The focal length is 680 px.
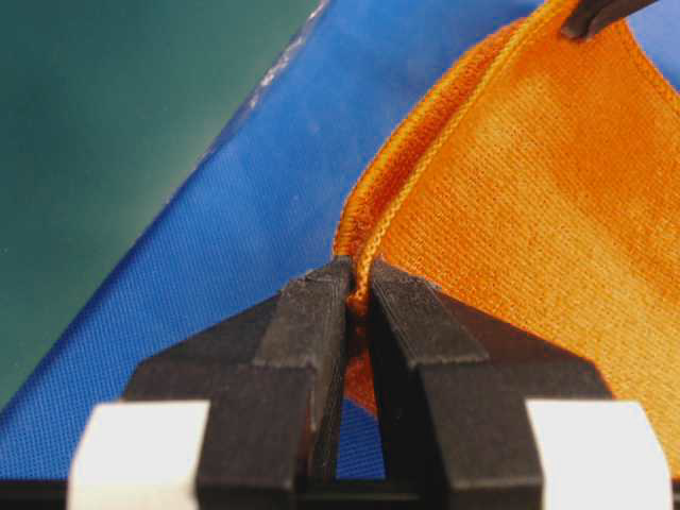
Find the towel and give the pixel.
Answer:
(531, 191)

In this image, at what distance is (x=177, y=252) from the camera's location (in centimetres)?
23.2

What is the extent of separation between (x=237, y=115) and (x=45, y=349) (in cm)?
10.5

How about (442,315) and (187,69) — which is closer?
(442,315)

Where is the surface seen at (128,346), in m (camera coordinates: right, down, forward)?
(-0.065, 0.031, 0.219)

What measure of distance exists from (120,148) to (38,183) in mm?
31

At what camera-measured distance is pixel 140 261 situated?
231mm

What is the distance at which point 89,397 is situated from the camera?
21.3 centimetres

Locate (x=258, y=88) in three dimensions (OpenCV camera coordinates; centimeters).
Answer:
(-2.6, -6.1, 25.3)

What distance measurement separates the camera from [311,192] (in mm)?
237

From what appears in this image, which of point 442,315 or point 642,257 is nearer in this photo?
point 442,315

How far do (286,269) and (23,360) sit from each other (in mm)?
90

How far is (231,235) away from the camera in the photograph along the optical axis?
0.766ft

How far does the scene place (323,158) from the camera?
0.242 m

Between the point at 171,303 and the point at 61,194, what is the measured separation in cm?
5.9

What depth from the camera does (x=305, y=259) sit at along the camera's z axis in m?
0.226

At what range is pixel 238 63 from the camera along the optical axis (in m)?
0.258
